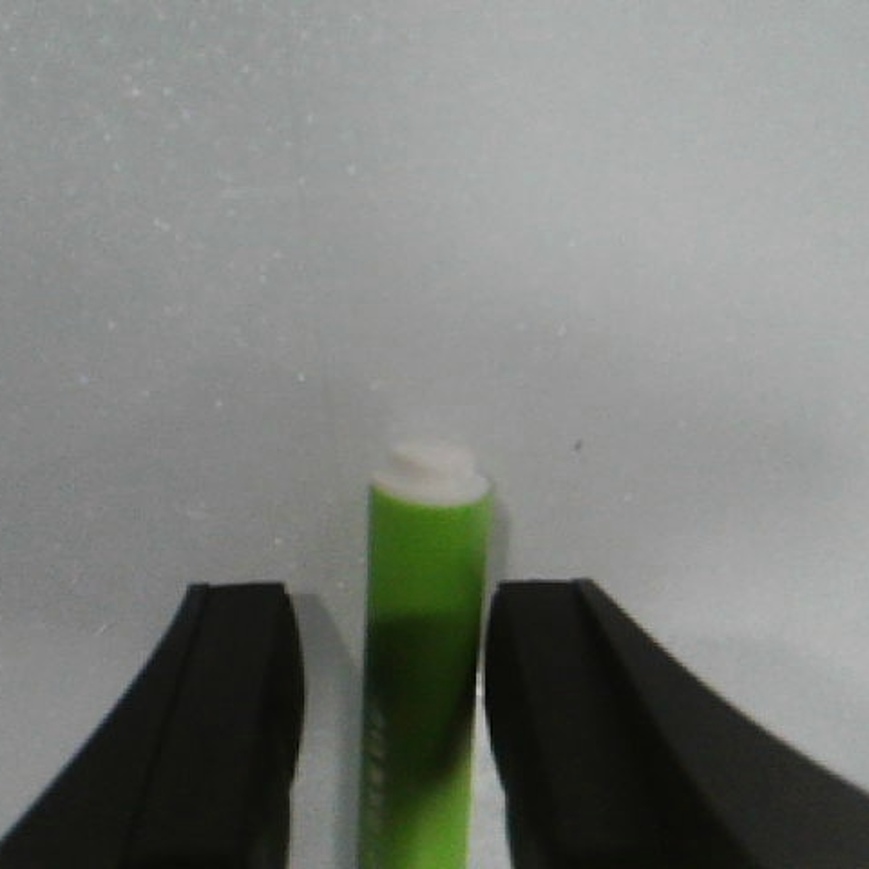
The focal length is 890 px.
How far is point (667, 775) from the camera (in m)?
0.077
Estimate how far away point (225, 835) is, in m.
0.072
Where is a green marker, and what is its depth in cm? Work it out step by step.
Location: (428, 498)
Edges: (366, 654), (477, 657)
Size in pixels = √((477 - 366)² + (657 - 654)²) = 111 px
Actual size ≈ 1.4 cm
Distance = focal length · actual size / size in pixels = 890 · 1.4 / 111 = 11.2 cm
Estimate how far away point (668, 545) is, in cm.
12.1
